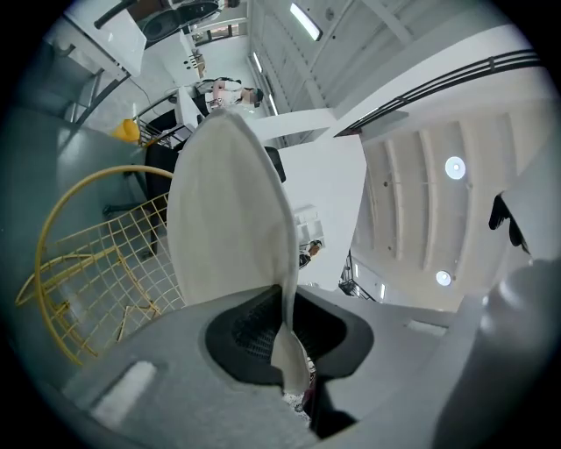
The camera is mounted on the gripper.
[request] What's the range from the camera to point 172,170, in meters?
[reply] Close to 0.602m.
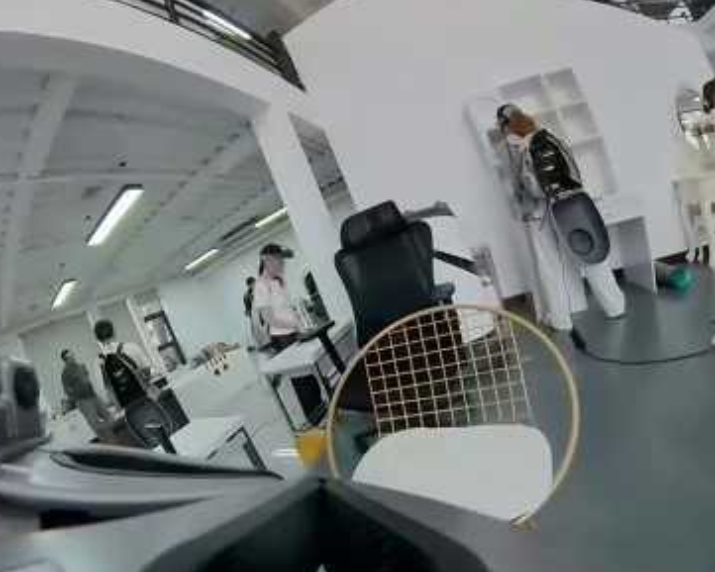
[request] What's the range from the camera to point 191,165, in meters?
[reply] Close to 2.972m.
